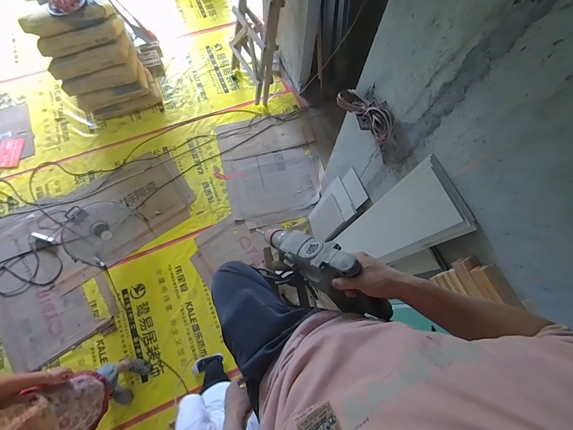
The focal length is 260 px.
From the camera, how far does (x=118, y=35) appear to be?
2170mm

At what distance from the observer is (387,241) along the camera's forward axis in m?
1.364

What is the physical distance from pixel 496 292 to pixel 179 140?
252.4 centimetres

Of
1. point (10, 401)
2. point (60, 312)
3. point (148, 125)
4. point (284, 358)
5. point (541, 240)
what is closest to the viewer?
point (284, 358)

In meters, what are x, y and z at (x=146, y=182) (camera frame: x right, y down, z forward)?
(-1.247, -0.285, 2.353)

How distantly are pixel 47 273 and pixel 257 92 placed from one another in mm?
2321

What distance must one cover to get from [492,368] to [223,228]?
2.135 m

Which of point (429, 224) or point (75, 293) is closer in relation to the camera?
point (429, 224)

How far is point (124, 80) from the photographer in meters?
2.325

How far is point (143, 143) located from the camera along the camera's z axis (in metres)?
2.474

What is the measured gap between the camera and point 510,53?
0.622m

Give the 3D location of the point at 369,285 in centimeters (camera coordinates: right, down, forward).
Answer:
(14.8, 12.4, 46.7)

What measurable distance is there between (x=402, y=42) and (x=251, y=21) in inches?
76.16

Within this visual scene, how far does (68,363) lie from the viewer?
1.830 metres

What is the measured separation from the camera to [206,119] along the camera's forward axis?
2.540 metres

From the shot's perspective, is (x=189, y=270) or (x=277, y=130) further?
(x=277, y=130)

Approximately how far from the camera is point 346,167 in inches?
64.01

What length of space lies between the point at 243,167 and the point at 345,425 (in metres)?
2.323

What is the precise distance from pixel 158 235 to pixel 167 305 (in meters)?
0.579

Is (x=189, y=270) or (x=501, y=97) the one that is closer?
(x=501, y=97)

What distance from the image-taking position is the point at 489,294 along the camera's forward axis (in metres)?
0.906

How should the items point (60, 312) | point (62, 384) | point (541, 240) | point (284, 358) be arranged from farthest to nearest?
point (60, 312) > point (62, 384) > point (541, 240) > point (284, 358)

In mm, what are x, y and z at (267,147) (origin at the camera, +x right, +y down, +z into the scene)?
(-178, -642, 2497)
